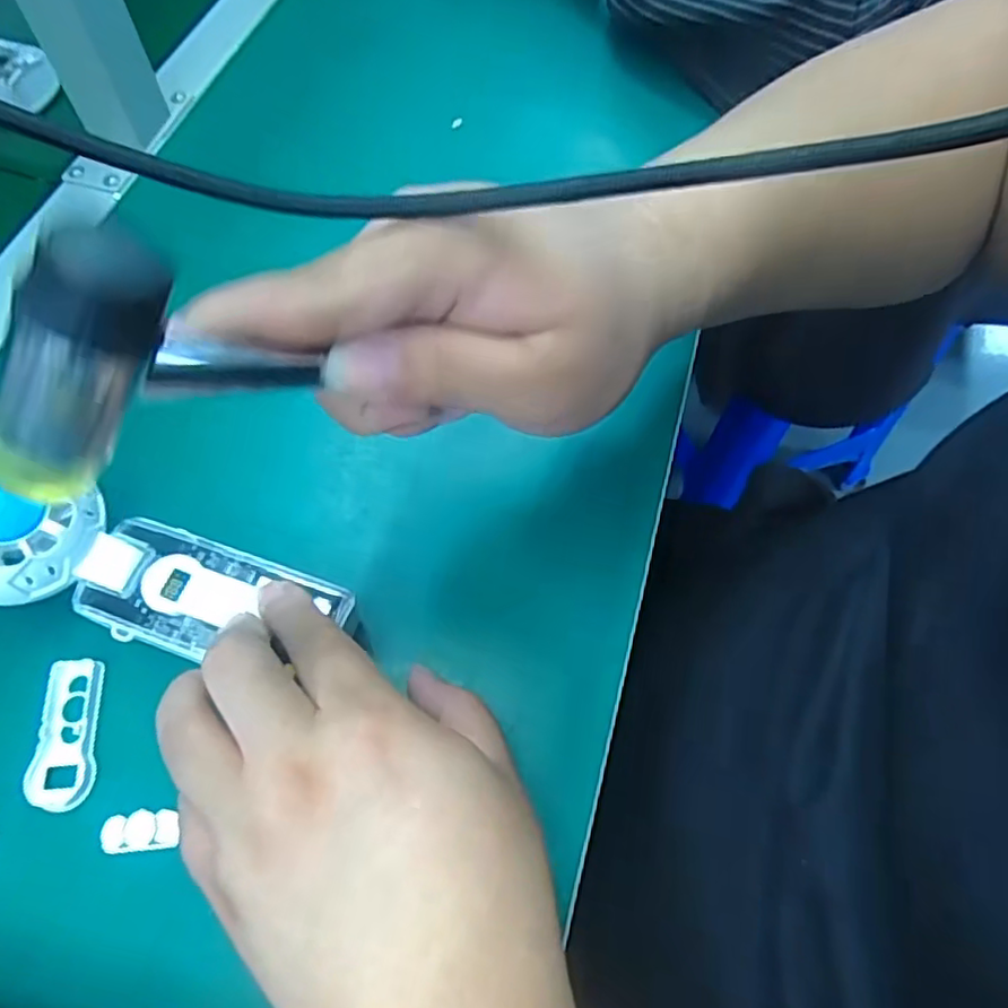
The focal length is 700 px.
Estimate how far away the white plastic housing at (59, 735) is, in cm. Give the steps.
Edges: (88, 658), (49, 813)
Actual span ≈ 6.4 cm
Span in pixels = √((88 − 49)² + (813 − 658)²) = 160 px
Distance from the camera = focal length × actual span ÷ span in pixels = 700 × 6.4 ÷ 160 = 28.0 cm
